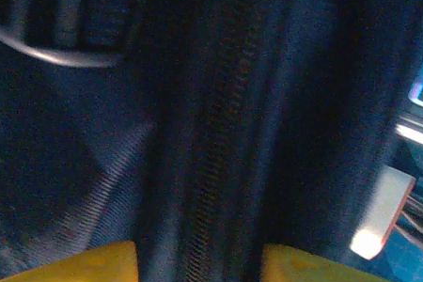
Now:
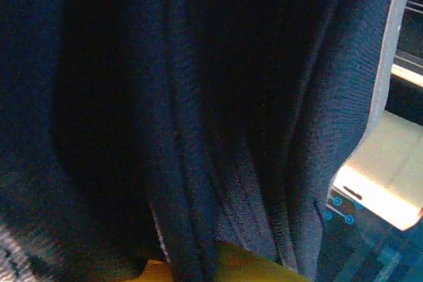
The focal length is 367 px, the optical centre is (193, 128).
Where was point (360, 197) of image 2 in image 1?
hidden
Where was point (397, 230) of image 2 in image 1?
[364, 261]
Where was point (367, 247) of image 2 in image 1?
hidden
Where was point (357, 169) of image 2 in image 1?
hidden
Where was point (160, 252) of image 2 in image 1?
on the gripper
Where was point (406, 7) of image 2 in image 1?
hidden
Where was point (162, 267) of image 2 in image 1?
on the gripper
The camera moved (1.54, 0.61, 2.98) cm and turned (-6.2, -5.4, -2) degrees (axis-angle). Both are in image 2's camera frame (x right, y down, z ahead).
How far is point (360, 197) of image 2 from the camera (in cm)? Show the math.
Same point in image 1: hidden, so can't triangulate
Depth by eye ≈ 55.9 cm
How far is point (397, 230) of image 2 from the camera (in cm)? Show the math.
Same point in image 1: (364, 261)
Lens distortion: small
With the camera's turn undone = (364, 261) rotated by (6.2, 5.4, 2) degrees = (397, 229)
Shift in y = 229 - 230 = -1 px, too small to triangulate
Depth by eye ≈ 72.3 cm
